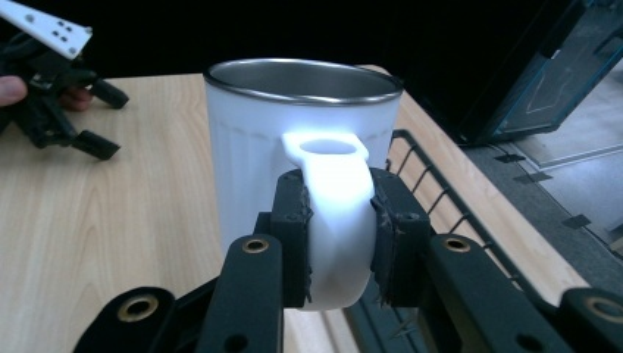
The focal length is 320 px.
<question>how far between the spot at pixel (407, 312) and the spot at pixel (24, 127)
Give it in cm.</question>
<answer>roughly 39.7 centimeters</answer>
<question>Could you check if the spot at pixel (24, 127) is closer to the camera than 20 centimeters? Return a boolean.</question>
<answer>false</answer>
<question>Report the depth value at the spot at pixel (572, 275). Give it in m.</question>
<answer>roughly 0.350 meters</answer>
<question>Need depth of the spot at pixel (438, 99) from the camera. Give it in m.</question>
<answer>roughly 1.466 meters</answer>
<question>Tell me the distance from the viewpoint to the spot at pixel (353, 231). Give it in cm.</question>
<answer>roughly 8.6 centimeters</answer>
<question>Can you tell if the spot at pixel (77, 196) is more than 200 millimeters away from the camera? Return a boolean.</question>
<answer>true</answer>
